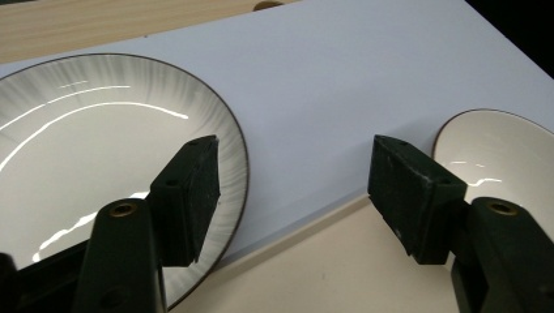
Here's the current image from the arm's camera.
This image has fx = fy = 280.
More than 8.9 cm between the camera and the plate at column 84, row 149?

yep

More than 9 cm between the camera and the surface at column 3, row 204?

yep

More than 11 cm between the camera and the surface at column 21, row 217?

yep

More than 3 cm between the camera and the surface at column 141, row 244?

yep

More than 20 cm between the camera and the surface at column 404, row 193?

nope

